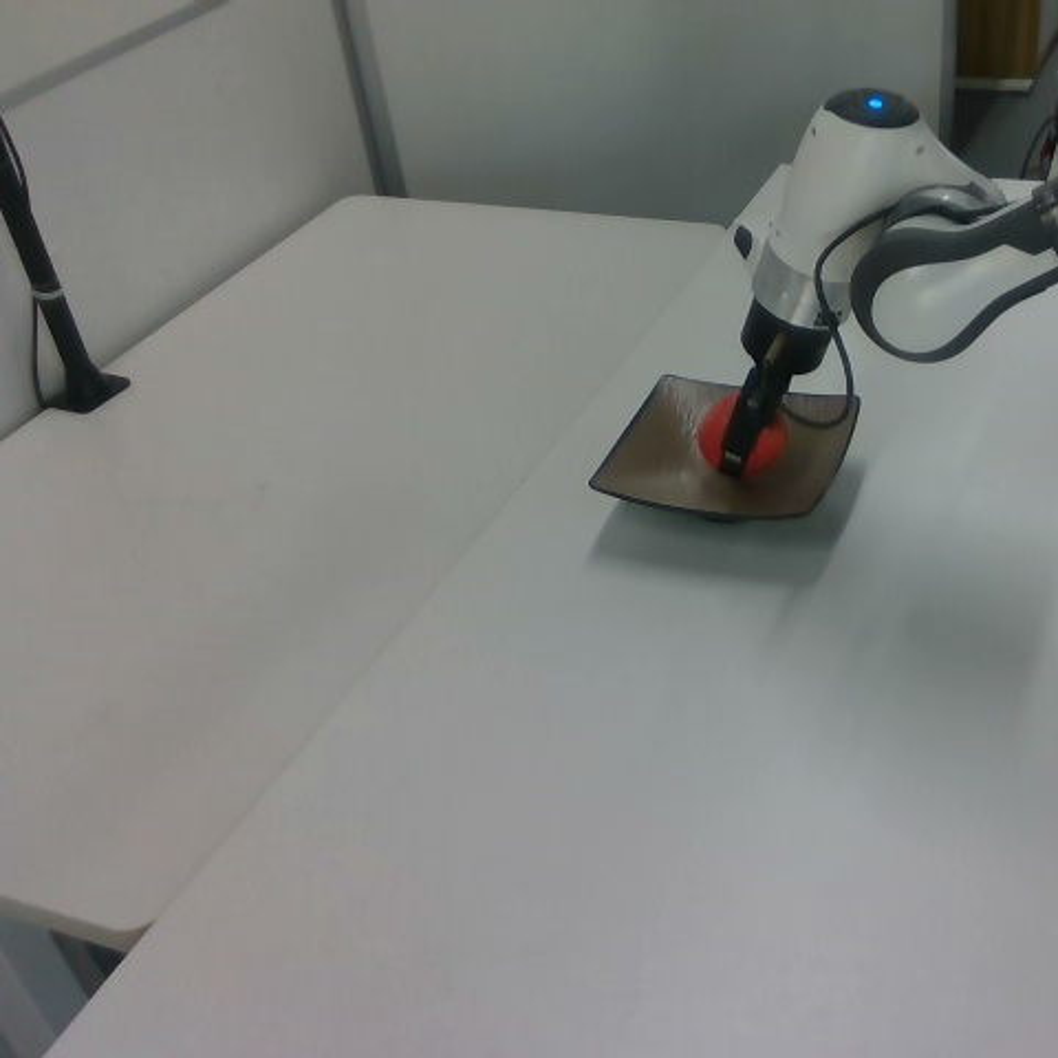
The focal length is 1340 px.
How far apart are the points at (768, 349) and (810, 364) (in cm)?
4.0
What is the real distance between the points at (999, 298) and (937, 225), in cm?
7.0
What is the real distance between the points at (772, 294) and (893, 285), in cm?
15.7
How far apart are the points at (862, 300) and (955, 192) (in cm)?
11.5
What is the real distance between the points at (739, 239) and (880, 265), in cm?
21.2
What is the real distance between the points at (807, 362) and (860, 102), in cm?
22.2
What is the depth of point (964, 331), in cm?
96.2
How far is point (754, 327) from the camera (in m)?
1.124
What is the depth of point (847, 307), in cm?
109.5
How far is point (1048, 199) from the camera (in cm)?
90.5
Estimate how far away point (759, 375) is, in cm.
114.0
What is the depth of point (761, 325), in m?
1.115
